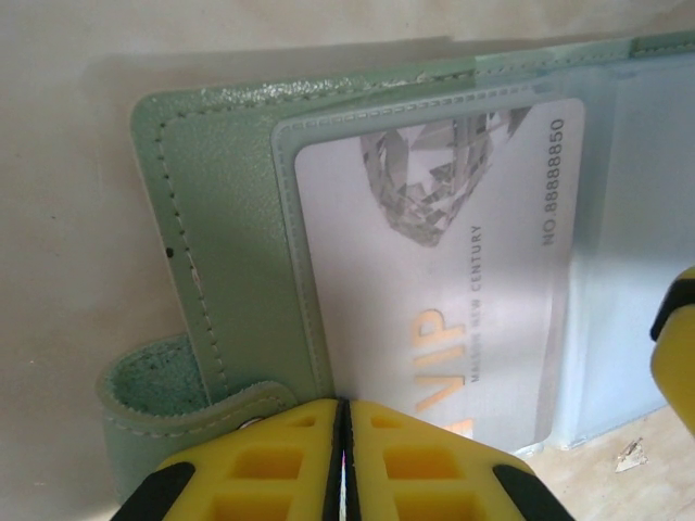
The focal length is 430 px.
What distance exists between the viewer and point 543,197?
89 millimetres

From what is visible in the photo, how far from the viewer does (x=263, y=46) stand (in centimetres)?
6.8

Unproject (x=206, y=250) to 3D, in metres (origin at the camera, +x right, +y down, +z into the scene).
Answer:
(-0.022, -0.002, 0.070)

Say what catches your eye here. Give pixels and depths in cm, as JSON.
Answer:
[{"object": "white card", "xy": [434, 293], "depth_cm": 8.7}, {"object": "card holder", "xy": [228, 261], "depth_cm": 7.2}]

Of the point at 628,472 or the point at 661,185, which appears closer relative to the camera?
the point at 661,185

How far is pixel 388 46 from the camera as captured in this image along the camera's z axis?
75 millimetres

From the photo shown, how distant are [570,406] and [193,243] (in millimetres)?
105

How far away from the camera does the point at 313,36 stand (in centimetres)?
7.0

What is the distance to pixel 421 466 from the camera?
2.84 inches

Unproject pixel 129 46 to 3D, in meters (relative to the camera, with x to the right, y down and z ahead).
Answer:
(-0.031, -0.032, 0.062)

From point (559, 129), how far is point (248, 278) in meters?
0.07

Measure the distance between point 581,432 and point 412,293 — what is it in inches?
3.00

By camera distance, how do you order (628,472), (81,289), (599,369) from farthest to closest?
(628,472) > (599,369) > (81,289)

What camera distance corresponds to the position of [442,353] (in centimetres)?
9.3

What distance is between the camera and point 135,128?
0.06 meters

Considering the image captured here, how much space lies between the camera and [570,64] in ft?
0.28

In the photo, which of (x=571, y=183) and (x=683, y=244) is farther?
(x=683, y=244)

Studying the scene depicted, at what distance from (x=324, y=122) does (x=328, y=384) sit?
0.05m
